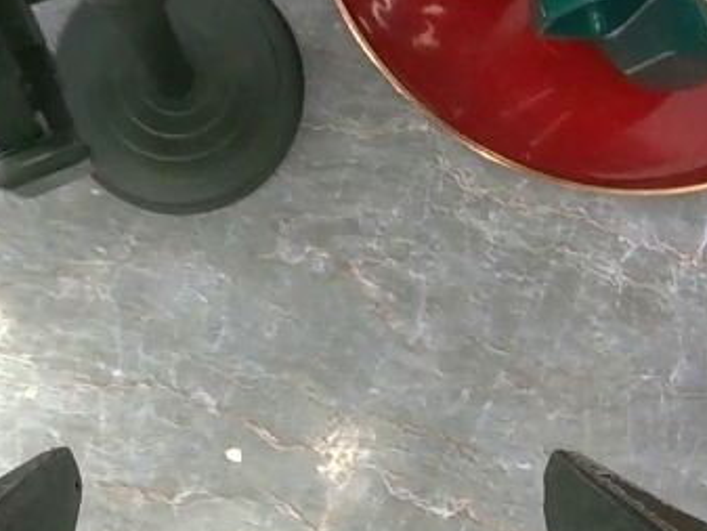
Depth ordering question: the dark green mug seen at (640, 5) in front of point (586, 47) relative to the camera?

yes

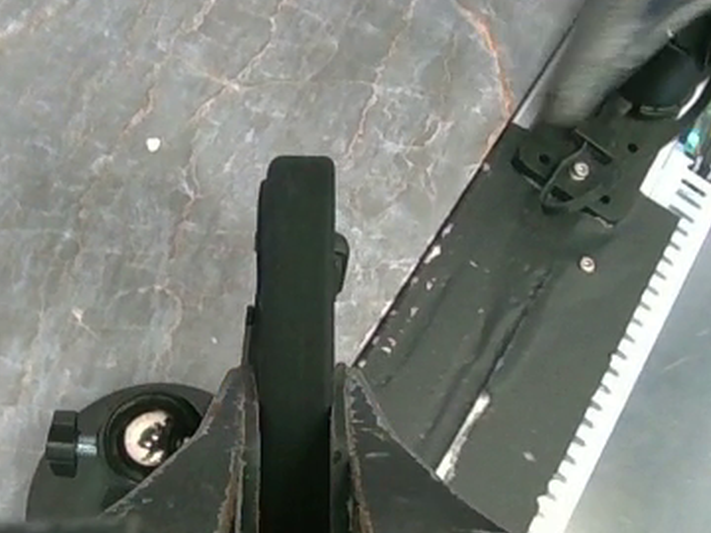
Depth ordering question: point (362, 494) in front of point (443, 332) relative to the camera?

yes

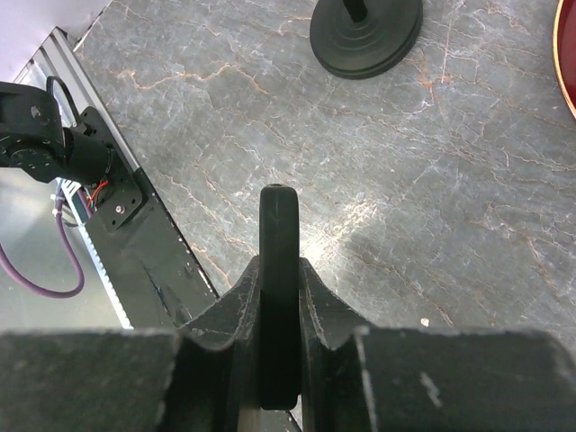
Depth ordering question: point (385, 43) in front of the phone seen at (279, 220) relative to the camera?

no

